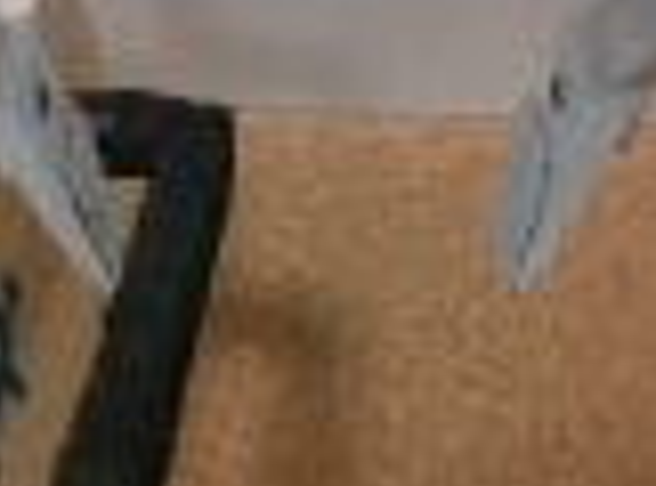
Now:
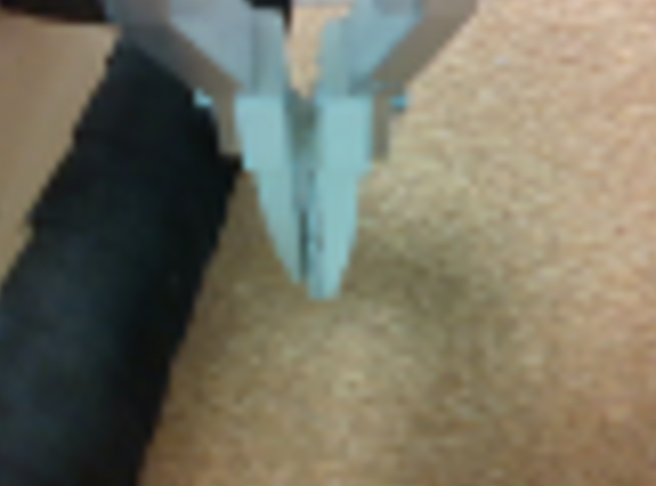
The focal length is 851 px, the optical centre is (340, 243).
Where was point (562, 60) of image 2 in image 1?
[369, 168]
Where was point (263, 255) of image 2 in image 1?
hidden
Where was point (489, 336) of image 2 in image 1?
[317, 366]
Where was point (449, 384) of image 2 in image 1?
[290, 400]
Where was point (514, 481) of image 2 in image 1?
[332, 463]
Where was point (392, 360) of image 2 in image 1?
[251, 383]
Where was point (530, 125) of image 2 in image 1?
[347, 216]
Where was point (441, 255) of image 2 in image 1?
[284, 309]
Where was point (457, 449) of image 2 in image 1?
[295, 443]
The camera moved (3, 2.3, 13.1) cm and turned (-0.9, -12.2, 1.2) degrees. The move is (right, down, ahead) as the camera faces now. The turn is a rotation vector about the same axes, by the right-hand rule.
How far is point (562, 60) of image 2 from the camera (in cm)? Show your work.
Match in image 1: (369, 168)
Lens distortion: small
Corrected for the turn = (369, 168) rotated by (0.9, 12.2, -1.2) degrees = (553, 149)
Shift in y = 149 - 60 = 89 px
Pixels from centre = 149 - 243 = -94 px
Depth = (focal length * move down - pixels from centre * move ahead) / shift = (851 * 2.3 - (-94) * 13.1) / 89 = (1957.3 - (-1231.4)) / 89 = 3188.7 / 89 = 35.8 cm
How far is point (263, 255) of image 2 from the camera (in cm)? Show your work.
Match in image 1: hidden, so can't triangulate
Depth: about 33.2 cm
